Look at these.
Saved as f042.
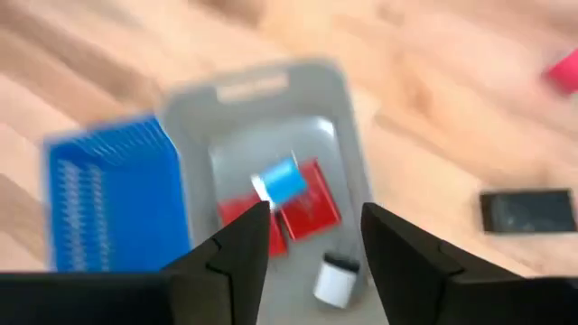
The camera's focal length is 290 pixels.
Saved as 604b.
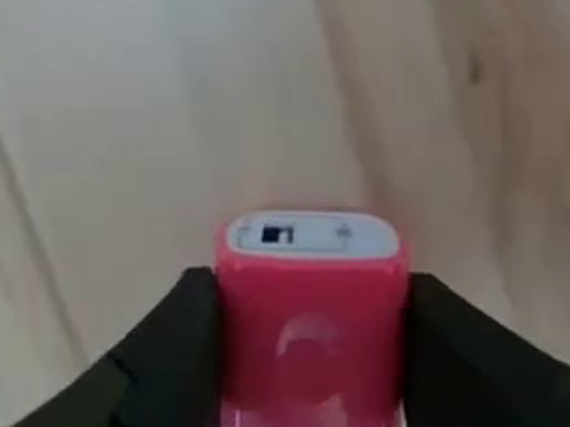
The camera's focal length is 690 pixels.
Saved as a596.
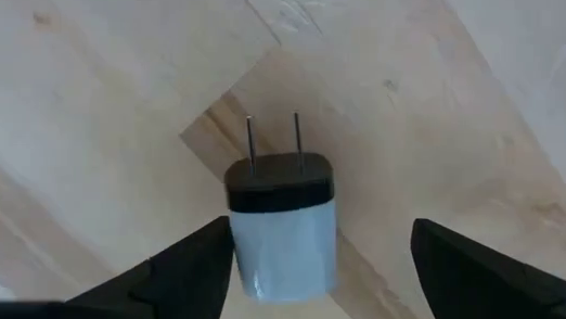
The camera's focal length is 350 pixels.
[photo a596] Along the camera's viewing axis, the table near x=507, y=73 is 107 millimetres out.
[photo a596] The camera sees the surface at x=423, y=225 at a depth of 98 millimetres.
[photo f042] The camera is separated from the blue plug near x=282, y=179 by 217 millimetres.
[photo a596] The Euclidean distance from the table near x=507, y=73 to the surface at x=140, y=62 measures 113 millimetres.
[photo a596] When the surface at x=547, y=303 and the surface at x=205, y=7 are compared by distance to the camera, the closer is the surface at x=547, y=303.
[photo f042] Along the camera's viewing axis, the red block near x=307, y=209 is 241 millimetres out.
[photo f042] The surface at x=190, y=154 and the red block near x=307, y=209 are 109 millimetres apart.
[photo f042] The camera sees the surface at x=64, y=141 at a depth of 247 millimetres.
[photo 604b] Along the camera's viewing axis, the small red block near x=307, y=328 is 95 millimetres out.
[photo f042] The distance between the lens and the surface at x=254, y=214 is 92 millimetres.
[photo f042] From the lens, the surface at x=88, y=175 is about 275 millimetres away.
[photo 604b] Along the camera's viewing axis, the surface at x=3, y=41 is 118 millimetres out.
